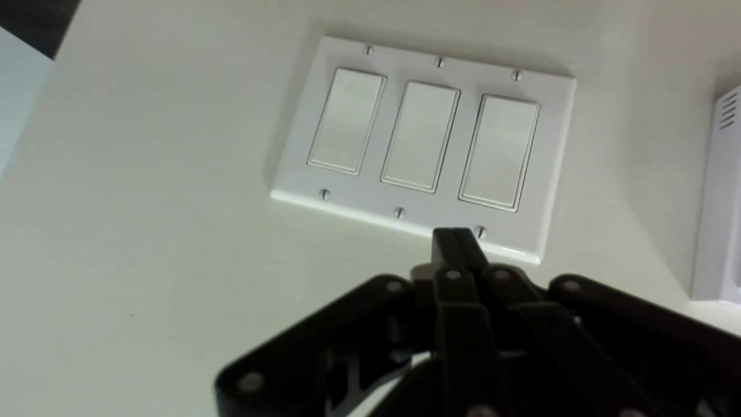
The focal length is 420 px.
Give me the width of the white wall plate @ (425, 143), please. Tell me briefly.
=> Best guess: 111 mm.
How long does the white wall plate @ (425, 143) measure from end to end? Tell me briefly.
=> 162 mm.
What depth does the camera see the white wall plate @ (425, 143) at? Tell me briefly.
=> The camera is 255 mm from the white wall plate @ (425, 143).
